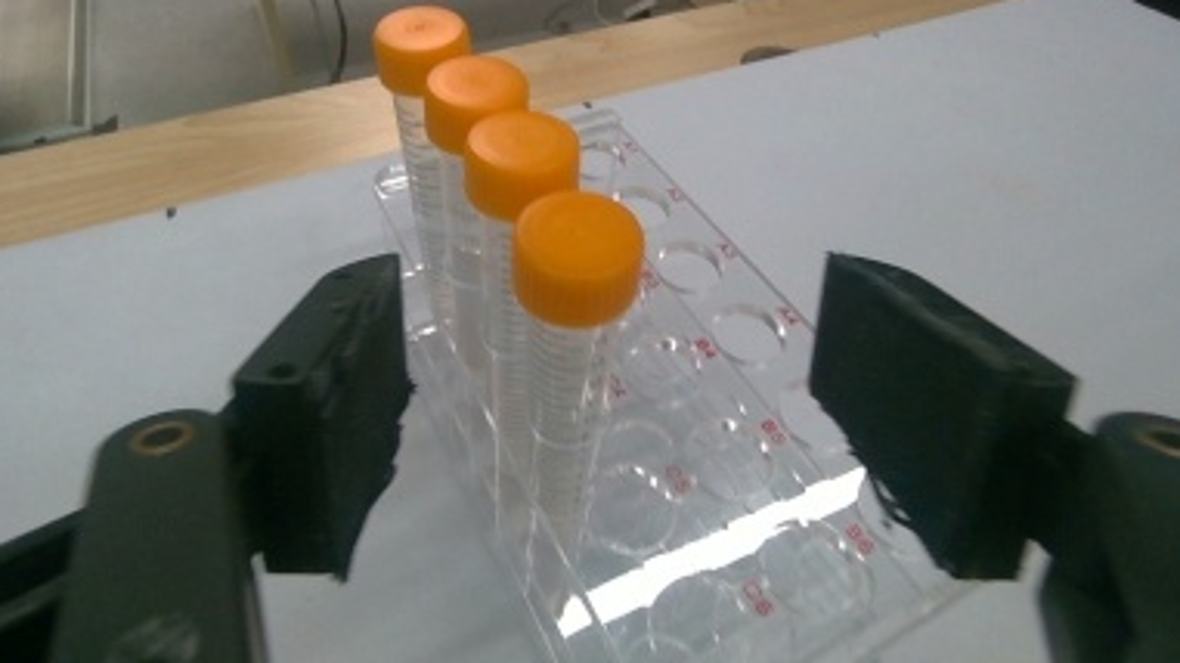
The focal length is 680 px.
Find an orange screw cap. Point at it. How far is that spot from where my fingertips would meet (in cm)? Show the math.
Where the fingertips would meet: pixel (598, 335), depth ≈ 11.4 cm
Orange screw cap: pixel (521, 144), depth ≈ 11.8 cm
Ahead = object depth − fingertip depth = 11.8 − 11.4 = 0.4 cm
Right of the fingertips ≈ -1.3 cm
Down from the fingertips ≈ -3.3 cm
Straight-line distance = √(ahead² + right² + down²) = √(0.4² + (-1.3)² + (-3.3)²) = 3.6 cm
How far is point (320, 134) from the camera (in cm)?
35.5
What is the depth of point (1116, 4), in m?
0.444
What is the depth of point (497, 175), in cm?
11.4
